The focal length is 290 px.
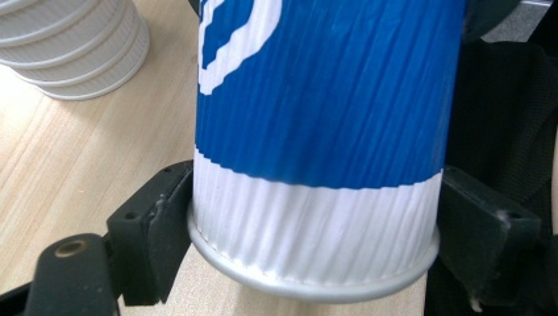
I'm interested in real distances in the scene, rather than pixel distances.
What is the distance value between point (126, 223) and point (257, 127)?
0.037m

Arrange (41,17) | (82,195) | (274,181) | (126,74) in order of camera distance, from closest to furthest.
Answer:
(274,181), (41,17), (82,195), (126,74)

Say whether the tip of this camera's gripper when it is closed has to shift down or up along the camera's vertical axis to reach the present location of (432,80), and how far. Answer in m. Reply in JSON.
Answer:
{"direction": "up", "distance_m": 0.022}

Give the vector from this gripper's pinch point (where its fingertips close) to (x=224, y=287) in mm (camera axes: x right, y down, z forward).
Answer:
(-35, 53, 18)

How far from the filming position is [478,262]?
6.6 centimetres

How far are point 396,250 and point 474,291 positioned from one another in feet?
0.079

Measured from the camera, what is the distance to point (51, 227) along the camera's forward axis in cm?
14.4

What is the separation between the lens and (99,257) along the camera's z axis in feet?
0.191

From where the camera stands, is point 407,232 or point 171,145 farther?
point 171,145

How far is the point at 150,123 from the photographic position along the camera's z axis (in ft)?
0.537

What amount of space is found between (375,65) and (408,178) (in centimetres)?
2.4

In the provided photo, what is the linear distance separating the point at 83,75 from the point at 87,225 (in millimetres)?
81

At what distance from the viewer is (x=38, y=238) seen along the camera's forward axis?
143mm

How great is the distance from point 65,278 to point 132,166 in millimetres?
111

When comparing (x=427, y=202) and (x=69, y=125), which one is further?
(x=69, y=125)

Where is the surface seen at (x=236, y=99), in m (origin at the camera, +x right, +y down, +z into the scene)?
(-0.008, -0.011, 0.054)

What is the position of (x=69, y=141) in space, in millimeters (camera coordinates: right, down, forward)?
(-120, -9, 161)

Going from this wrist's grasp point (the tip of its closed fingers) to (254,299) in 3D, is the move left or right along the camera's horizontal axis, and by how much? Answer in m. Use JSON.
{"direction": "left", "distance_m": 0.021}

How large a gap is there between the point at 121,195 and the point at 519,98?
277 millimetres

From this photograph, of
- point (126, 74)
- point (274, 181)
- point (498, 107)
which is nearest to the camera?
point (274, 181)

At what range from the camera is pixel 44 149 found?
16.0 cm

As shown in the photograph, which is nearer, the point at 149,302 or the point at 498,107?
the point at 149,302

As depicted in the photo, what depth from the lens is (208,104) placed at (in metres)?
0.060

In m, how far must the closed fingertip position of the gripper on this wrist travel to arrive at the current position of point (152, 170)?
0.088

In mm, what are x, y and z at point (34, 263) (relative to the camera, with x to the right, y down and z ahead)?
(-119, 52, 138)

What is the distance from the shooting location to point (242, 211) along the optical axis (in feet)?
0.198

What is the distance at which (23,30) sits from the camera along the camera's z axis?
0.124 metres
